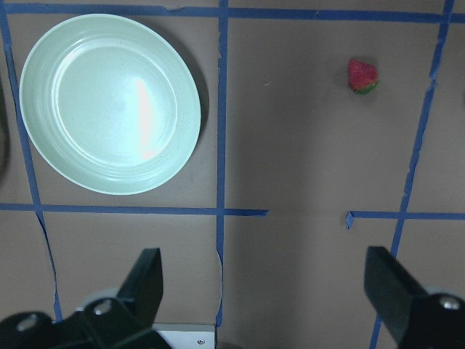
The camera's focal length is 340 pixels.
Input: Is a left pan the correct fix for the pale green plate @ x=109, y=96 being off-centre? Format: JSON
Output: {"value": "yes"}
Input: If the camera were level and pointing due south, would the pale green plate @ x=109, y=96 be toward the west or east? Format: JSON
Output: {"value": "east"}
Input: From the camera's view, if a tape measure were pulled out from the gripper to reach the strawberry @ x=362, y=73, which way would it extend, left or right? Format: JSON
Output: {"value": "right"}
